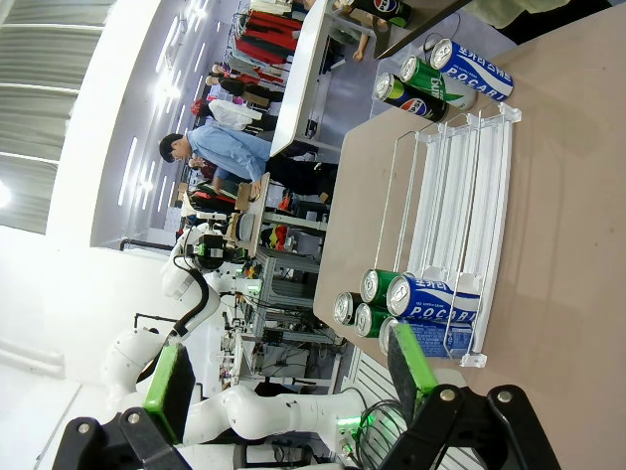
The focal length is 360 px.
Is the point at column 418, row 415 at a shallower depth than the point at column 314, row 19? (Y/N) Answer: Y
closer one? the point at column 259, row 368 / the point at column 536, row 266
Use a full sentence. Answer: Depth-wise, of the point at column 259, row 368 and the point at column 536, row 266, the nearer is the point at column 536, row 266.
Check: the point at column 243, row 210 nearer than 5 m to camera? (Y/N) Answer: Y
